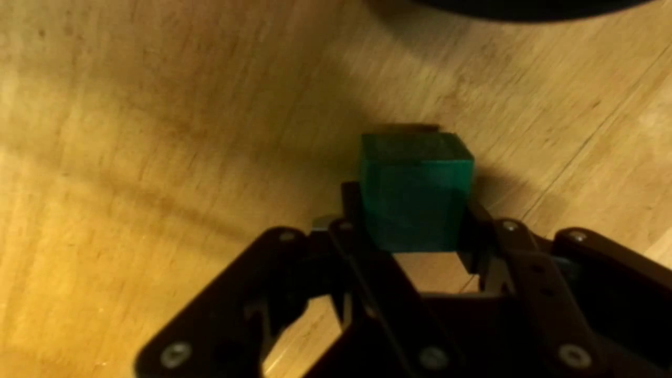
How wide is the green block from the gripper's point of view? Give it in cm.
3.8 cm

What's the camera's distance to the green block? Give it in cm.
13.2 cm

